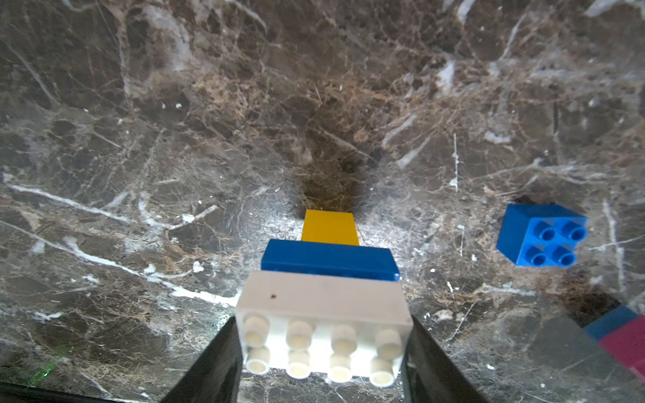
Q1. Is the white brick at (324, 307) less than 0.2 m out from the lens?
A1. Yes

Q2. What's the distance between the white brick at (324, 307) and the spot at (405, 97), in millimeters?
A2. approx 113 mm

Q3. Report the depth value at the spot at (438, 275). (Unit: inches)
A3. I'd estimate 6.7 in.

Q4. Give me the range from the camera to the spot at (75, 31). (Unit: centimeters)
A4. 12.3 cm.

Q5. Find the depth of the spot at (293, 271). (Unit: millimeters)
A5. Around 102 mm.

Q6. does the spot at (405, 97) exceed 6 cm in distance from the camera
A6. Yes

